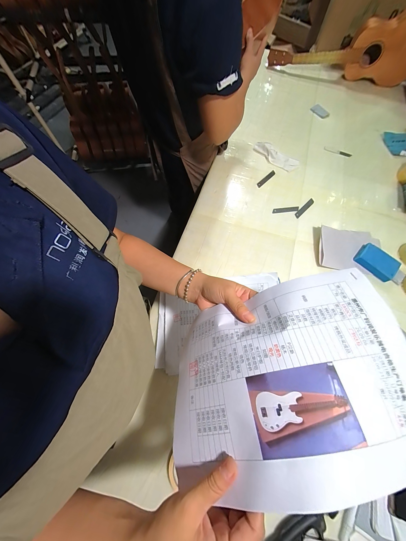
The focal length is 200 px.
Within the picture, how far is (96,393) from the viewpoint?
0.17 m

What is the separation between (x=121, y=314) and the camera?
20.7cm

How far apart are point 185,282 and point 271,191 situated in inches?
19.38

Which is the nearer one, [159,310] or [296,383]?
[296,383]

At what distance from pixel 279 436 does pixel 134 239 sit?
34.7 cm

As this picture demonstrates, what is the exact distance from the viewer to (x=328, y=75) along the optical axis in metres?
0.90

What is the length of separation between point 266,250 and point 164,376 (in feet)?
1.39

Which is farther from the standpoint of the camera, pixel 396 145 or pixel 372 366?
pixel 396 145

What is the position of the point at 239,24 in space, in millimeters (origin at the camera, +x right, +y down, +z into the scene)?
(76, -514, 408)

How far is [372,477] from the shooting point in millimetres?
163

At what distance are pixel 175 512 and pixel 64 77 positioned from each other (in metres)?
1.95

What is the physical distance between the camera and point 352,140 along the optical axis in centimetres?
72.2

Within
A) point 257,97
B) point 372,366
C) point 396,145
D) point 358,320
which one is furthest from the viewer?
point 257,97

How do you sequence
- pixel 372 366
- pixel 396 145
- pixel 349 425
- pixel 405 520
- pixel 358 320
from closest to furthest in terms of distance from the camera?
1. pixel 349 425
2. pixel 372 366
3. pixel 358 320
4. pixel 405 520
5. pixel 396 145

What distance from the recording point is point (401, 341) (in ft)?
0.69

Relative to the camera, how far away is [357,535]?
13.87 inches

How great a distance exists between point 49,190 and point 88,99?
6.513ft

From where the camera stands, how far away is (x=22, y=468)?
0.13 metres

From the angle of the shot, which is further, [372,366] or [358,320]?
[358,320]

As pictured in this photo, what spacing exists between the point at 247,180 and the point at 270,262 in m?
0.31

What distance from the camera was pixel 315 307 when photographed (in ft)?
0.79

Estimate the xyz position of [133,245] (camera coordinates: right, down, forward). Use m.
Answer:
(-0.128, -0.047, 0.361)

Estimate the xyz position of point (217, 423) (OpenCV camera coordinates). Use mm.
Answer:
(16, 171, 219)
